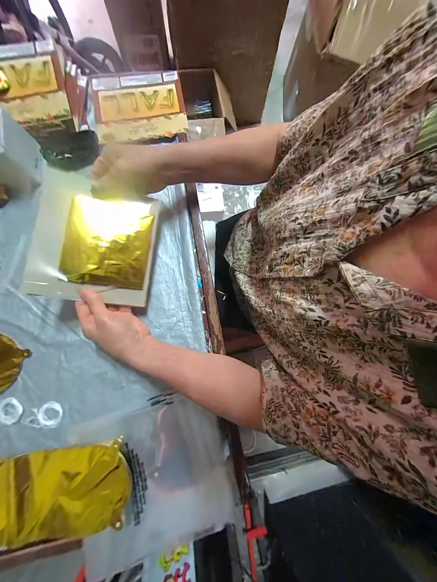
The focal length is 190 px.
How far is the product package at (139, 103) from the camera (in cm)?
41.4
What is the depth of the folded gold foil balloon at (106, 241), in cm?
30.6
